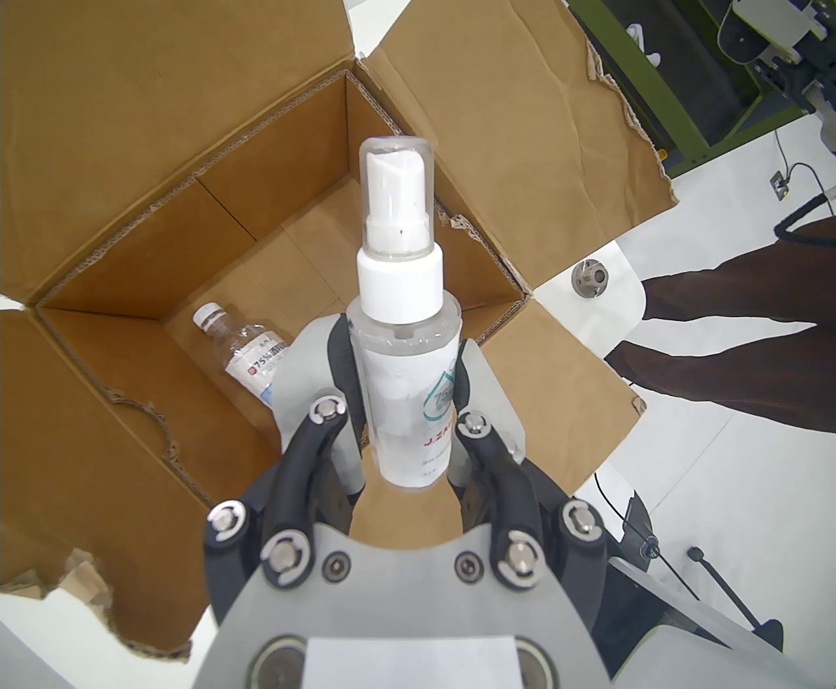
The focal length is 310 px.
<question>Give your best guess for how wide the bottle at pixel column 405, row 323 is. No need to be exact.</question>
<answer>39 millimeters</answer>
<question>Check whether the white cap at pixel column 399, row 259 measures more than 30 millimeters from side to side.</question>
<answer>no</answer>
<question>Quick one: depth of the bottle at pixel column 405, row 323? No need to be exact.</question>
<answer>99 millimeters</answer>
